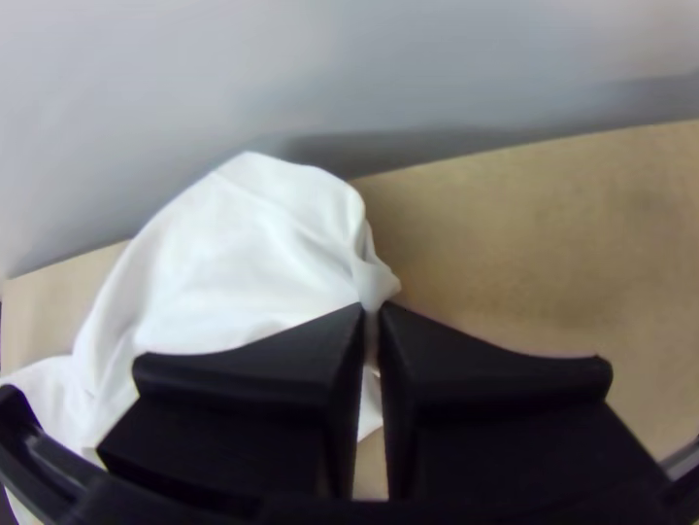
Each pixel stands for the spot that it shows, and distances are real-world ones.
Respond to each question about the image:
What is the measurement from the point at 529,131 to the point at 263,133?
0.169 metres

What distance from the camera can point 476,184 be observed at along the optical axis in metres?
0.131

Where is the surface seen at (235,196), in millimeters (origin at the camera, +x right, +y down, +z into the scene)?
(-58, -32, 160)

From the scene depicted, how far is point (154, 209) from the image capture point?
240 millimetres

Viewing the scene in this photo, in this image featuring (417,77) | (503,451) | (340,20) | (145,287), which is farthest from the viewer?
(145,287)

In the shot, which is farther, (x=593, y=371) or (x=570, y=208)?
(x=570, y=208)

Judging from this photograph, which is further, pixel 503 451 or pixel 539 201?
pixel 539 201

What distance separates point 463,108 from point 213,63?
0.139m

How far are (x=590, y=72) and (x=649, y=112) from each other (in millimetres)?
86

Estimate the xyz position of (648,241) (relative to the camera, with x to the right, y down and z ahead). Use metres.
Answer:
(0.123, -0.004, 0.097)

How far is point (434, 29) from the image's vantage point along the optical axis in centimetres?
12.2

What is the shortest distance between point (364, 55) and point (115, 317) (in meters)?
0.205

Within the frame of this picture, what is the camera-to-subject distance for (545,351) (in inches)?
4.18

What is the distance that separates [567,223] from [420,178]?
6.7cm

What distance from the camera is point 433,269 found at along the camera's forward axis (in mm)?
129

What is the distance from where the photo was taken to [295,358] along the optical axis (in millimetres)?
56

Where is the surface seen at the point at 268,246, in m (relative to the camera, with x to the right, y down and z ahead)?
(-0.036, -0.007, 0.146)

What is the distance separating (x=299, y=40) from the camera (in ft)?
0.413

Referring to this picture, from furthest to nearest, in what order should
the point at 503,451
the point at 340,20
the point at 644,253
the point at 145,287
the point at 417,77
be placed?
1. the point at 145,287
2. the point at 417,77
3. the point at 340,20
4. the point at 644,253
5. the point at 503,451

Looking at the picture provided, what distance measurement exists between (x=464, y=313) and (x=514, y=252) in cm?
3.1

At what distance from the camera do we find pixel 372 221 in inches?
5.67

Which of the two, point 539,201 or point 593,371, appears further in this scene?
point 539,201

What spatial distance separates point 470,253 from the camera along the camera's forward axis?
12.6 cm
